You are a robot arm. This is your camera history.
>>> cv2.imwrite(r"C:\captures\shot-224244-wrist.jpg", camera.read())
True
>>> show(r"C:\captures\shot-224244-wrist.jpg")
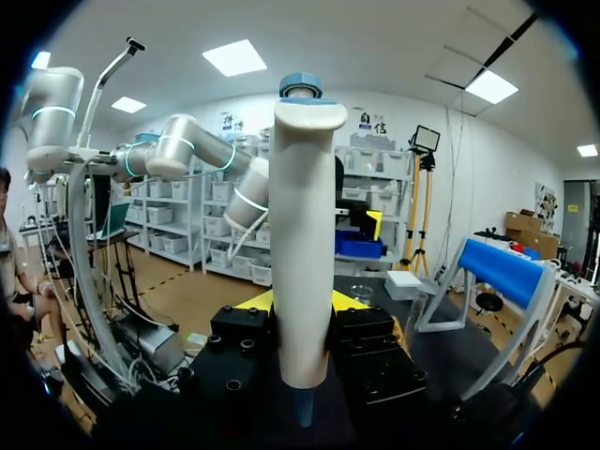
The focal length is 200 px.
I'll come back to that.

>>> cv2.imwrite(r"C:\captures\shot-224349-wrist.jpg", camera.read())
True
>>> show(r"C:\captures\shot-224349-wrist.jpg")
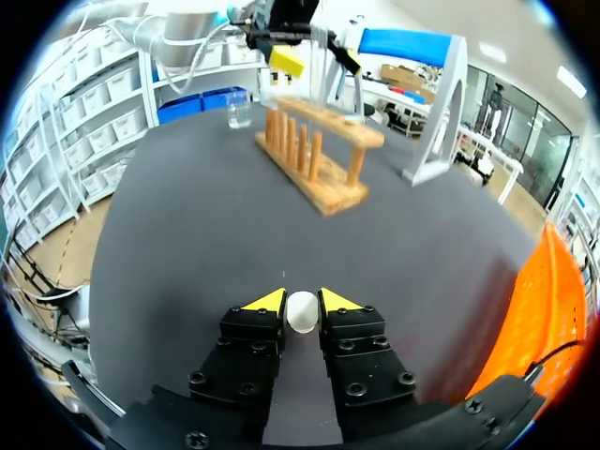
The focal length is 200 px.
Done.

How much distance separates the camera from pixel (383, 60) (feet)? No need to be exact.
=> 8
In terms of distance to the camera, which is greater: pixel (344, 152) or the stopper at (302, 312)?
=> pixel (344, 152)
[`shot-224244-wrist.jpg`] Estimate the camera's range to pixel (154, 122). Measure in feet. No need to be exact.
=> 10
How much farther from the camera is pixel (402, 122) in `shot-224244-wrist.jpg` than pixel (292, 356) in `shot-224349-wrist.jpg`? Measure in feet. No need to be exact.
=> 7
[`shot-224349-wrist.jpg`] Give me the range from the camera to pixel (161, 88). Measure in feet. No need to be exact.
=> 5
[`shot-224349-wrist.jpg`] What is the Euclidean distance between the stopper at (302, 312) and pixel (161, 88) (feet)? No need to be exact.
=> 8
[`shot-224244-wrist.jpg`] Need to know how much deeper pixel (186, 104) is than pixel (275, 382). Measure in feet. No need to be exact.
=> 8
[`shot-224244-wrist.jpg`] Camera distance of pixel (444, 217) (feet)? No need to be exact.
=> 7
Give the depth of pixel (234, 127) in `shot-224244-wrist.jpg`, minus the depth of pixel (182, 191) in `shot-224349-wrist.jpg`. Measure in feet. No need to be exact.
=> 8
